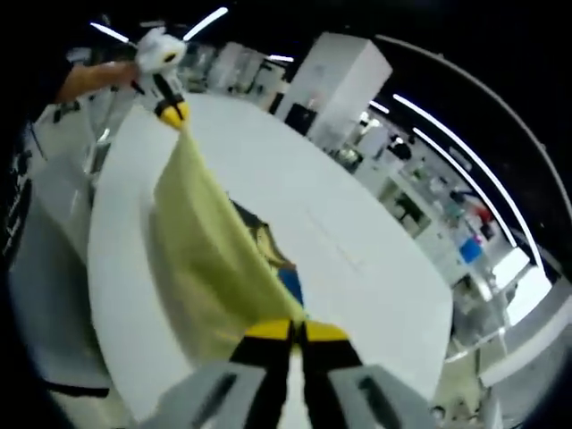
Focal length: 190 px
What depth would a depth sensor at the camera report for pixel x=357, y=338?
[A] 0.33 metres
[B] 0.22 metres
A

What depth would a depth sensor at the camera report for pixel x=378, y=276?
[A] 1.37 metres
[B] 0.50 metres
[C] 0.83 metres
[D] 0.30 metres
B

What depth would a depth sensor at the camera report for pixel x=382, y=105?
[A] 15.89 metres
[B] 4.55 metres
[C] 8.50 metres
B

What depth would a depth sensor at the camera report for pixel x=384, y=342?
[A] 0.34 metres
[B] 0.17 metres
A

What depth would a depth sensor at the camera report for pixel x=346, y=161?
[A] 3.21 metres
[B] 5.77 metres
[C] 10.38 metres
A

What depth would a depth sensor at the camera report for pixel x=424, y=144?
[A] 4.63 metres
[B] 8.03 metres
A

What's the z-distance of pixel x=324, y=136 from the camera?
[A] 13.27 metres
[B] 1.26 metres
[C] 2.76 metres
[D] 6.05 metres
C

